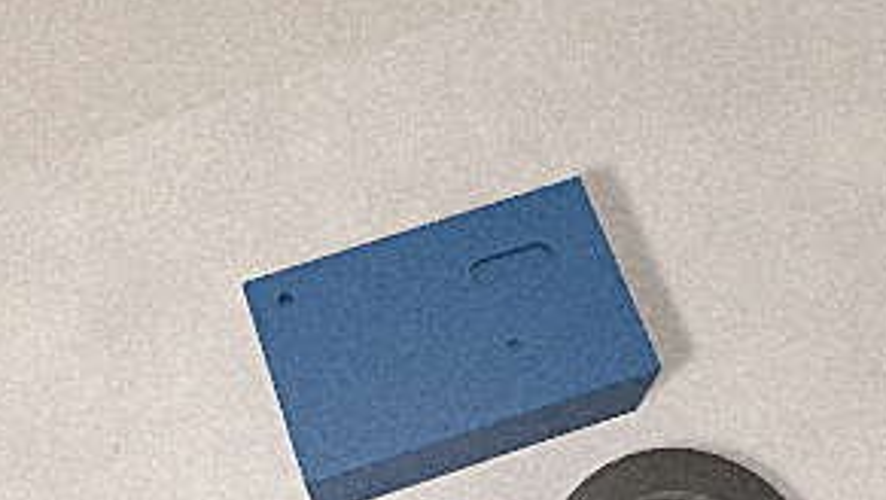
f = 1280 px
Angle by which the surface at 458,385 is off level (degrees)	0 deg
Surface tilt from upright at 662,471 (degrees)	90 deg
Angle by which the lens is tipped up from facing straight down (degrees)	23 deg
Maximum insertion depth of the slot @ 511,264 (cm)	0.5 centimeters
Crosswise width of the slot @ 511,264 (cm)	1.2 centimeters
